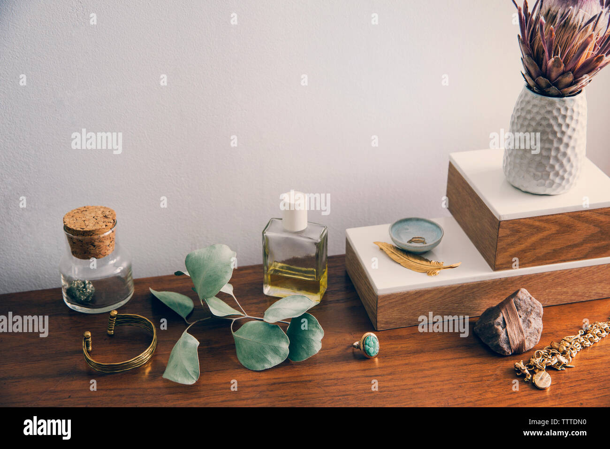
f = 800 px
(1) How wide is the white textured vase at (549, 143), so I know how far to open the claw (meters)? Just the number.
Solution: 0.085
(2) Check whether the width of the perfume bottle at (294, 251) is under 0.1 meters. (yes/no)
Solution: yes
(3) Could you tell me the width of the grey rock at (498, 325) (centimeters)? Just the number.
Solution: 5.9
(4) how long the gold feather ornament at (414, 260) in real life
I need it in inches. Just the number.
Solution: 3.1
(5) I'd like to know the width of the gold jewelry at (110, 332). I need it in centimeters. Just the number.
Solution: 6.6
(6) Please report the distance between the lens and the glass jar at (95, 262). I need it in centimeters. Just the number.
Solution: 73.6
